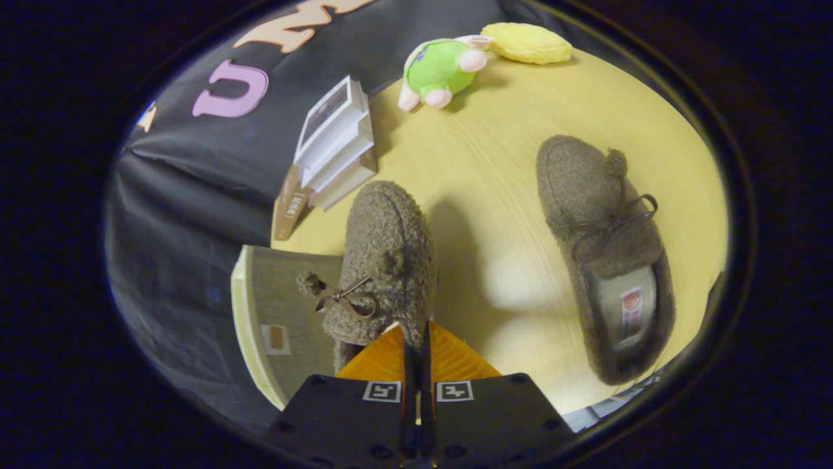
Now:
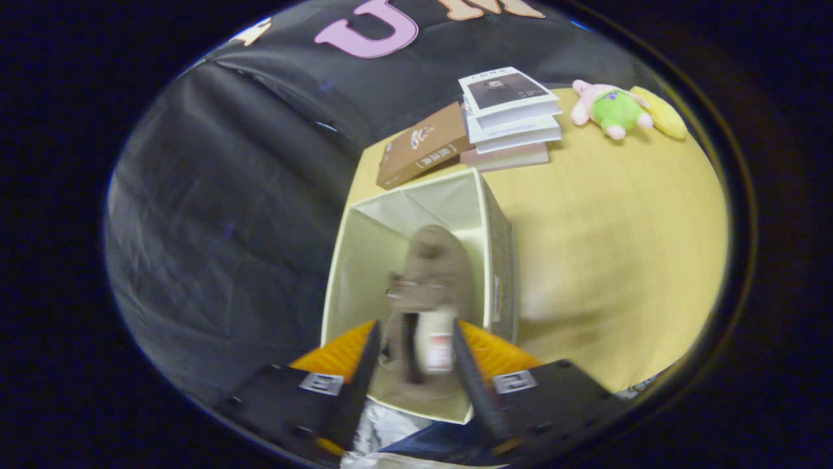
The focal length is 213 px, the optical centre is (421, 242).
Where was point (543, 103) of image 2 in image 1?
[341, 114]
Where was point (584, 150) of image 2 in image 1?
[413, 139]
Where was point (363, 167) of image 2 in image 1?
[273, 220]
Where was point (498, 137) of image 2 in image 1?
[319, 172]
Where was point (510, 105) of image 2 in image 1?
[317, 132]
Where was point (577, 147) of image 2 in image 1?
[406, 139]
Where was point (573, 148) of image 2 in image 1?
[402, 143]
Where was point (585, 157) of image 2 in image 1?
[415, 149]
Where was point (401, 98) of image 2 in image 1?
[285, 143]
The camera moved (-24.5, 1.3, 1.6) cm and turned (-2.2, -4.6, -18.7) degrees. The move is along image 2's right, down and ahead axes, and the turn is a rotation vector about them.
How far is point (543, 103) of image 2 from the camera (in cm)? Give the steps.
In image 1: (341, 114)
Lens distortion: too large to triangulate
Depth: about 25.2 cm
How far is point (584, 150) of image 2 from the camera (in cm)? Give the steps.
In image 1: (413, 139)
Lens distortion: too large to triangulate
Depth: about 29.2 cm
